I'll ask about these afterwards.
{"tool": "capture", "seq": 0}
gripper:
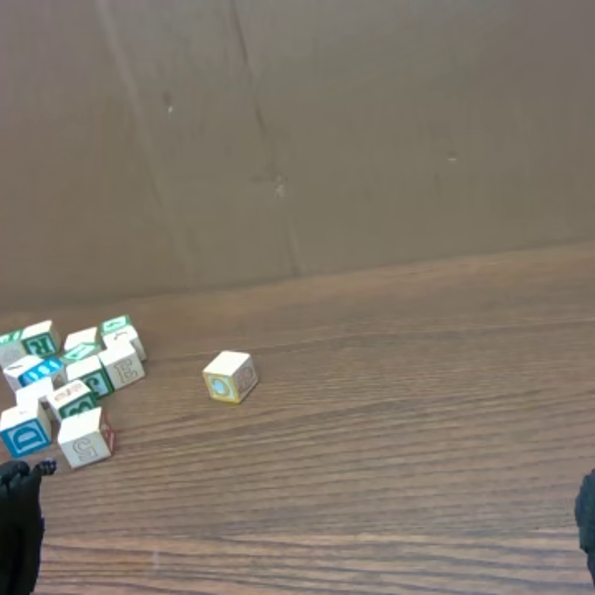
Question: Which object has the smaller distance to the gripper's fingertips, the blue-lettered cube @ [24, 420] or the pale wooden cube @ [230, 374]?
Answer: The pale wooden cube

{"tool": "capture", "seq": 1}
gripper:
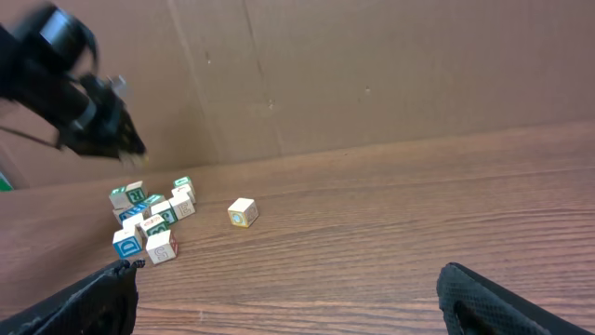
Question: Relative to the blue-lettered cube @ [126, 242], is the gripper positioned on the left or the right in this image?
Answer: Right

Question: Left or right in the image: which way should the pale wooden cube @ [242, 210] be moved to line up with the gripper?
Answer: Right

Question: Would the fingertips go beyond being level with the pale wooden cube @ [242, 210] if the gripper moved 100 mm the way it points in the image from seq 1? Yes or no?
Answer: No

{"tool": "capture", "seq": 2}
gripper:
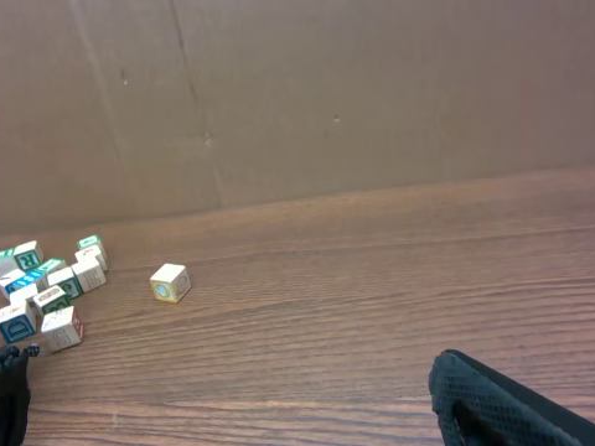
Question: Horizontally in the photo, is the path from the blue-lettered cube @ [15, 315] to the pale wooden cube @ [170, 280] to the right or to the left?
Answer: Right

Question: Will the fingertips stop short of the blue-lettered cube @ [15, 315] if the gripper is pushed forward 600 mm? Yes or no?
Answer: No

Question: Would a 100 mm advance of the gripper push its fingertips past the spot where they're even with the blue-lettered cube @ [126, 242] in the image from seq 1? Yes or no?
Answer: No

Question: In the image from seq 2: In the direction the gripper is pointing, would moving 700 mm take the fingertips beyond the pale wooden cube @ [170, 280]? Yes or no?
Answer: Yes

